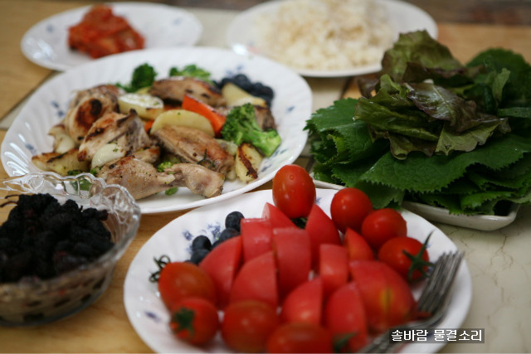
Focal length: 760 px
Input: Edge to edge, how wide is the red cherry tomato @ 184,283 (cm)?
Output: 2.5
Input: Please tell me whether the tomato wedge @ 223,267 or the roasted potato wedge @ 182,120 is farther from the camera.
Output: roasted potato wedge
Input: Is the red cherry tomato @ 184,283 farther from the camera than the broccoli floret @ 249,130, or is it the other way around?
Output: broccoli floret
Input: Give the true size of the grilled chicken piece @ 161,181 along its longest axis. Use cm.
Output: 9.6
